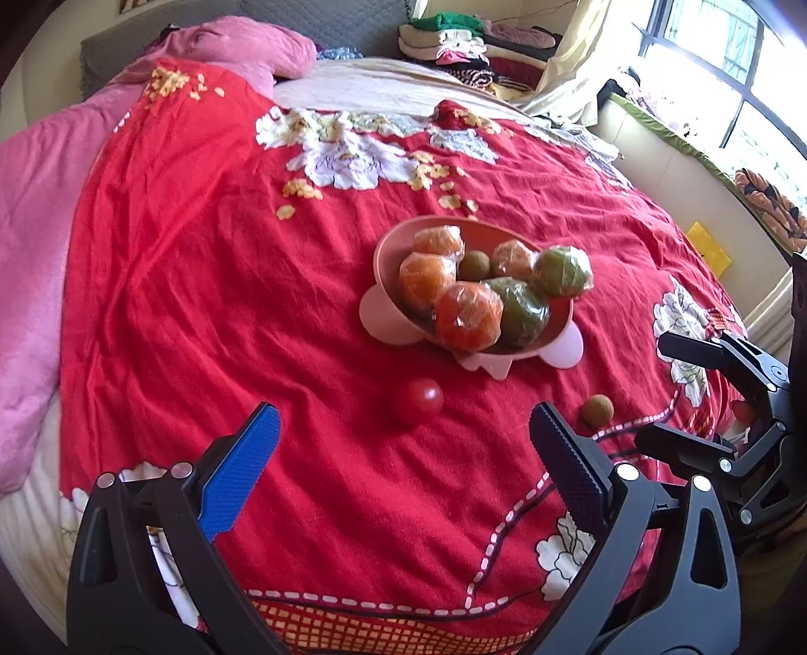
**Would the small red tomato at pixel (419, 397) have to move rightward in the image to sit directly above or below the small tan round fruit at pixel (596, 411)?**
Yes.

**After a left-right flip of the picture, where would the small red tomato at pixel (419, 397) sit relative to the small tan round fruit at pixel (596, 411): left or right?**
Right.

